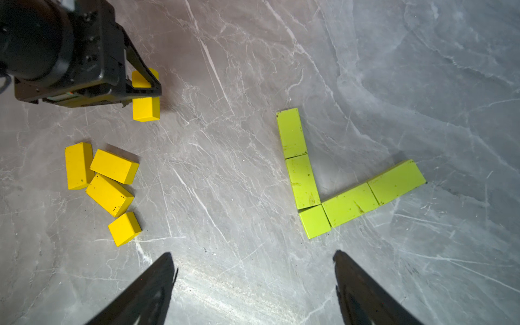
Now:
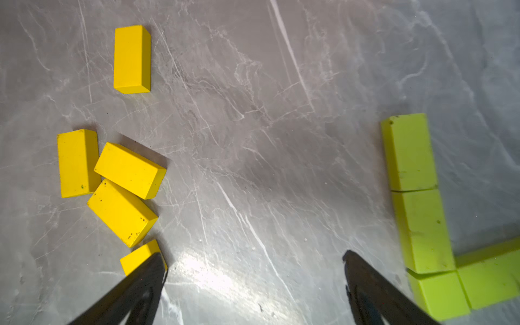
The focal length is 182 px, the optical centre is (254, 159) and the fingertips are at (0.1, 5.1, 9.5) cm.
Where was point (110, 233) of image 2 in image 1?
[102, 210]
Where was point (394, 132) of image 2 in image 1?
[279, 122]
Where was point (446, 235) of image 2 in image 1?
[313, 182]
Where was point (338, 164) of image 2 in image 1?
[251, 147]
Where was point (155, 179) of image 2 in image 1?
[130, 170]
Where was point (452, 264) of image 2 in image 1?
[318, 200]
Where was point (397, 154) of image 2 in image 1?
[281, 135]
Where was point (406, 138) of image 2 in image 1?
[286, 124]
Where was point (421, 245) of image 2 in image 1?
[299, 191]
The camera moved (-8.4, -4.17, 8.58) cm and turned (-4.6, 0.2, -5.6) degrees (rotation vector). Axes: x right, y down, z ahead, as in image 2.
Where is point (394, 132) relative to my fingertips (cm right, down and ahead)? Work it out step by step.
Same point in image 1: (279, 122)
Lens distortion: small
Without the rotation = (279, 122) rotated by (4.6, -0.2, 5.6) degrees = (283, 109)
Shift in x = 283 - 394 = -111 px
Pixels from centre = 283 - 254 = 29 px
Depth = (focal length × move right - pixels from centre × move ahead) / shift = (182 × (-8.4) - 29 × 8.58) / (-111) = (-1528.8 - 248.82) / (-111) = -1777.62 / (-111) = 16.0 cm
Right of the camera ≈ 12.4 cm
Down from the camera ≈ -2.1 cm
Offset = (right, down, depth) - fingertips = (12.4, -2.1, 16.0) - (0.1, 5.1, 9.5) = (12.3, -7.2, 6.5) cm
Between the fingers? no
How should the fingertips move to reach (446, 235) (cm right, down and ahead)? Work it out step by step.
Same point in image 1: (313, 182)
Lens distortion: small
Without the rotation = (313, 182) rotated by (4.6, -0.2, 5.6) degrees = (310, 173)
Shift in x = 310 - 446 = -136 px
Pixels from centre = 310 - 254 = 56 px
Depth = (focal length × move right - pixels from centre × move ahead) / shift = (182 × (-8.4) - 56 × 8.58) / (-136) = (-1528.8 - 480.48) / (-136) = -2009.28 / (-136) = 14.8 cm
Right of the camera ≈ 15.6 cm
Down from the camera ≈ 5.8 cm
Offset = (right, down, depth) - fingertips = (15.6, 5.8, 14.8) - (0.1, 5.1, 9.5) = (15.5, 0.7, 5.3) cm
Between the fingers? no
